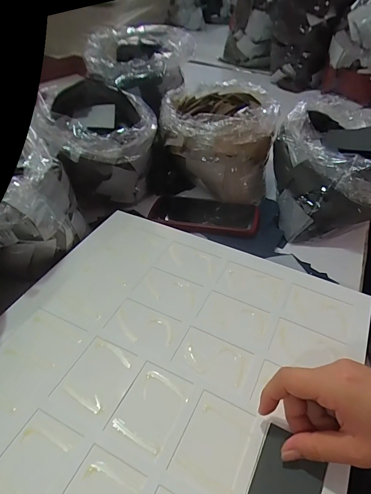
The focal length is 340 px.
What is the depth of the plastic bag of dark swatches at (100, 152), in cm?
55.2
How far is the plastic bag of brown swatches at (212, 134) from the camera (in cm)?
60.8
